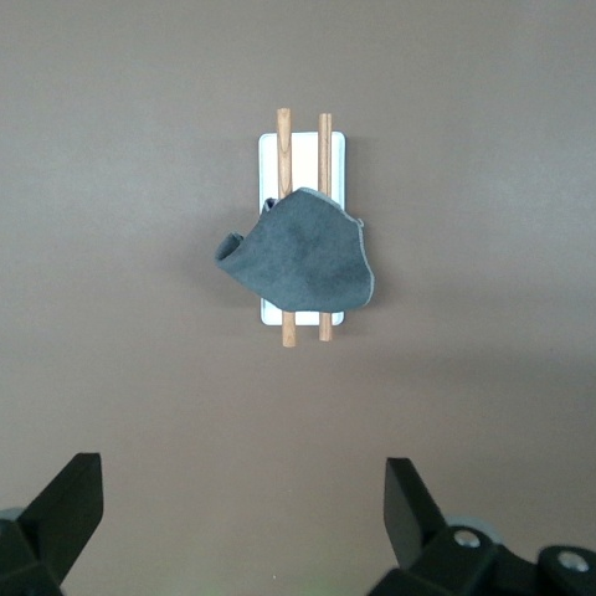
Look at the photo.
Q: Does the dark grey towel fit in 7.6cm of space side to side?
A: no
